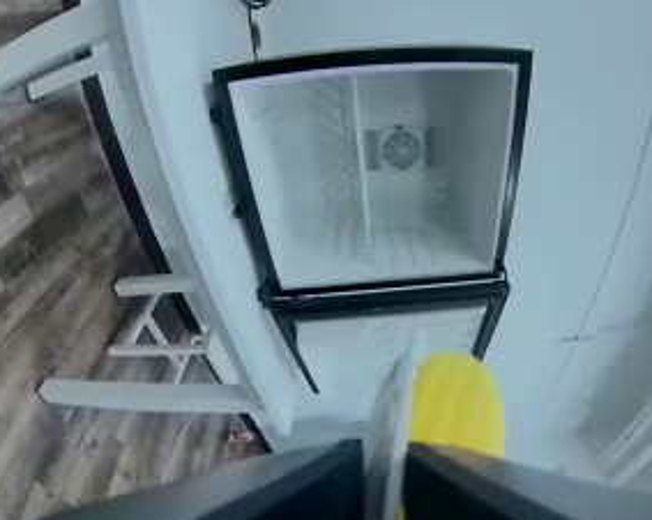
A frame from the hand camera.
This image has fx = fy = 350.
Q1. Hey, which is nearer the camera, the spot at (231, 187) or the small black-framed fridge seen at (369, 60)?
A1. The small black-framed fridge seen at (369, 60).

Q2. Which sits closer to the camera, the white counter seen at (171, 113) or the spot at (487, 293), in this frame?
A2. The white counter seen at (171, 113).

Q3. From this vantage point, how far off is the spot at (183, 366)?
A3. 147.8 centimetres.

Q4. What depth does the camera see the spot at (572, 442) at?
A4. 232.9 centimetres.

Q5. camera to the spot at (199, 83) longer than camera to the spot at (127, 217)?
A5. No.

Q6. Calculate the distance from the small black-framed fridge seen at (369, 60) to the white counter seen at (171, 113).
A6. 26.4 centimetres.

Q7. what depth is the spot at (632, 392) at
A7. 193.6 centimetres.

Q8. Let me check the distance from the spot at (487, 293) to the spot at (632, 392).
A8. 263.2 centimetres.

